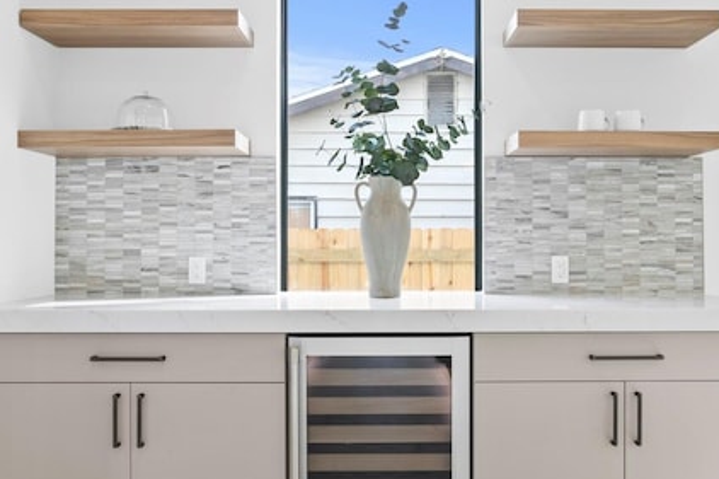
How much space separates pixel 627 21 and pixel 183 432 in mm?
1932

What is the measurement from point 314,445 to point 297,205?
3.67 ft

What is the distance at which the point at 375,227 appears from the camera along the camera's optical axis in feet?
9.05

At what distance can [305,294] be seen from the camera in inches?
122

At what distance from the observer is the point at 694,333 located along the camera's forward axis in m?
2.37

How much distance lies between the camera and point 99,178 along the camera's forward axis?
10.4 feet

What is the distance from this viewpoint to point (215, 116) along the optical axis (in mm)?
3138

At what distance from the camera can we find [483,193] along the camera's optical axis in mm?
3111

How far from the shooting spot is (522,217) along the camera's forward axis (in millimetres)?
3076

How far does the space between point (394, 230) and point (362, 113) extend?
0.46 meters

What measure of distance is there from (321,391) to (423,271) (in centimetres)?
94

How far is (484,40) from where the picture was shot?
3.08 meters

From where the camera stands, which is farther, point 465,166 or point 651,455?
point 465,166

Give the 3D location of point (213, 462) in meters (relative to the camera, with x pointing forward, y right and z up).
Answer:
(2.44, -0.42, -0.64)

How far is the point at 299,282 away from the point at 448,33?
3.73 ft

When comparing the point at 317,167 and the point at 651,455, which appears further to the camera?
the point at 317,167

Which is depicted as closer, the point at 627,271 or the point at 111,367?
the point at 111,367

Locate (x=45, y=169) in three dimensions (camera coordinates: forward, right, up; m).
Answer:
(3.08, -1.13, 0.25)

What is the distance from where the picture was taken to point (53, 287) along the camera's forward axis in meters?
3.16

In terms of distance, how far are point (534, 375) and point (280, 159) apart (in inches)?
52.9

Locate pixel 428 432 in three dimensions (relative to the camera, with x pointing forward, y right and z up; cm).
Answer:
(242, 20, -56)
